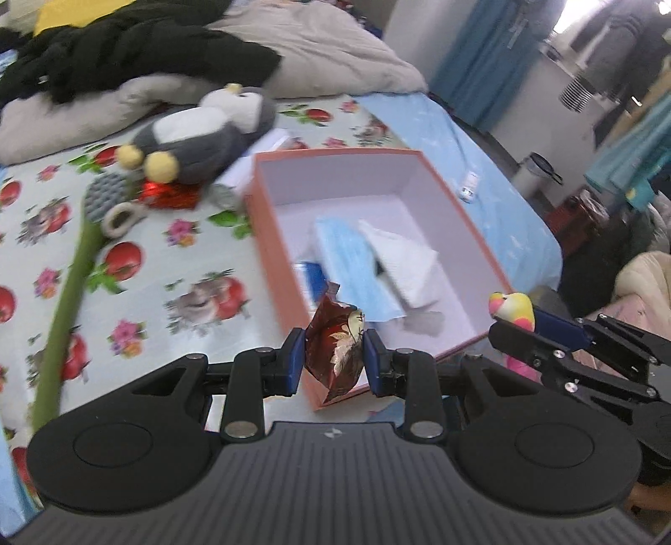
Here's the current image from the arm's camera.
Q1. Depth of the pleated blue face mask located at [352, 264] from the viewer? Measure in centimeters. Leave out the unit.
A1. 41.5

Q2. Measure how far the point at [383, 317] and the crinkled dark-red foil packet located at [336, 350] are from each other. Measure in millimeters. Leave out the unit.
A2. 267

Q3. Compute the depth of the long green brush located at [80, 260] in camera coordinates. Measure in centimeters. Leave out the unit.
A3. 35.2

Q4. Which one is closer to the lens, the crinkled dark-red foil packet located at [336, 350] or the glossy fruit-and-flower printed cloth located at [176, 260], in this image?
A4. crinkled dark-red foil packet

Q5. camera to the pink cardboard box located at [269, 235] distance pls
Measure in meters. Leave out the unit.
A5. 0.404

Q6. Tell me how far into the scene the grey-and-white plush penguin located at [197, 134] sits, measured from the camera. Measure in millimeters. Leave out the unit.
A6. 430

